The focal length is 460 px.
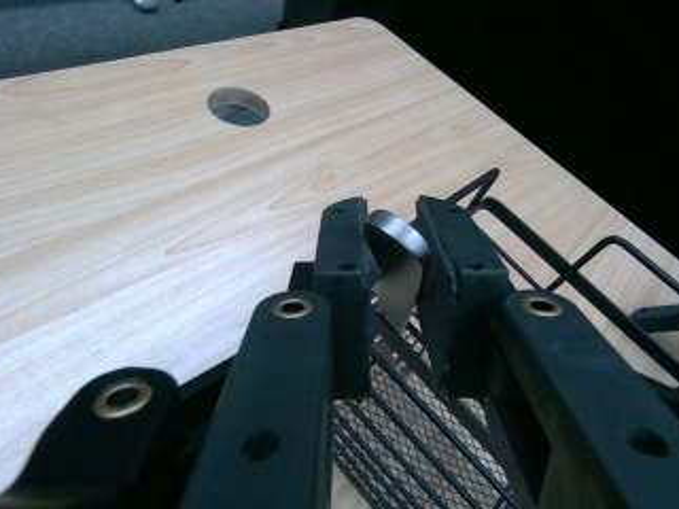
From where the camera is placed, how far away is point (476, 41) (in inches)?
42.49

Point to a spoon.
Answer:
(395, 264)

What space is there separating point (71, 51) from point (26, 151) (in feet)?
4.34

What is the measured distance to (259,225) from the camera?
31.0 cm

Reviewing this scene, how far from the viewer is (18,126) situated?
12.13 inches

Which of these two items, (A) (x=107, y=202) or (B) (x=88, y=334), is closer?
(B) (x=88, y=334)

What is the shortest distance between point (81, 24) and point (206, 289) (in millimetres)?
1570

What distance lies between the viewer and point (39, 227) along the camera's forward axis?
26.8 centimetres

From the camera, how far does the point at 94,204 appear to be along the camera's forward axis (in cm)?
28.7

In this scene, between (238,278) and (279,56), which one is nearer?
(238,278)

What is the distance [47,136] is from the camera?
309 mm

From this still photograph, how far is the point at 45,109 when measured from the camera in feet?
1.06

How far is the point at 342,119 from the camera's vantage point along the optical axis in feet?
1.34

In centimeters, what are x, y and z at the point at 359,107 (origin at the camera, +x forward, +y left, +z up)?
(42.6, -1.9, 13.7)

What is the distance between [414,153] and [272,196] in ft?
0.48

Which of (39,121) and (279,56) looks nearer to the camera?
(39,121)

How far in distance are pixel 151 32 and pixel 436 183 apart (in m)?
1.49

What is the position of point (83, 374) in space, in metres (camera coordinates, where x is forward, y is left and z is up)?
(0.227, 0.123, -0.058)
